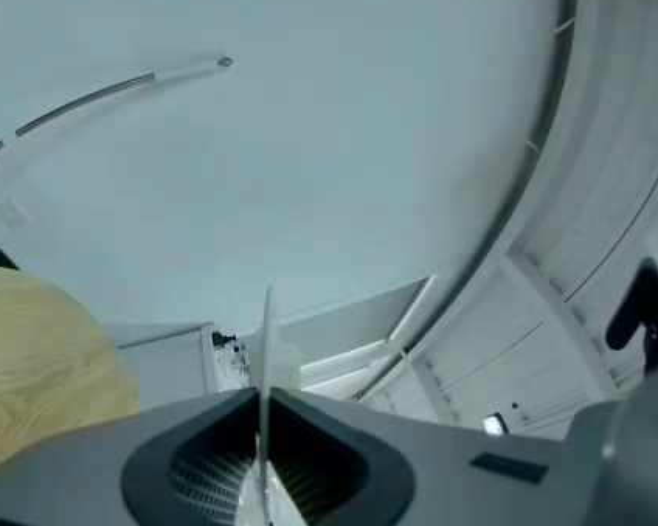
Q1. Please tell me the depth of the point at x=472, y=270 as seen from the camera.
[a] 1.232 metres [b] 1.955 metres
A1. b

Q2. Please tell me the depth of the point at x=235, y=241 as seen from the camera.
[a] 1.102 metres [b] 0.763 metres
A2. b

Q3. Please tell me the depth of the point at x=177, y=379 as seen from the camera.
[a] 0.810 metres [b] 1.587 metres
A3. a

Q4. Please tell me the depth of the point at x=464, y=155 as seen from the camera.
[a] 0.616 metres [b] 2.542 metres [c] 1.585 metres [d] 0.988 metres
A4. d

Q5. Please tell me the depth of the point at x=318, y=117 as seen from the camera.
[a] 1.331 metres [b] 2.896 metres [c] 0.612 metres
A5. c

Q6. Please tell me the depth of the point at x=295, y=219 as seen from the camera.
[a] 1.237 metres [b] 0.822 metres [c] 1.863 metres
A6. b

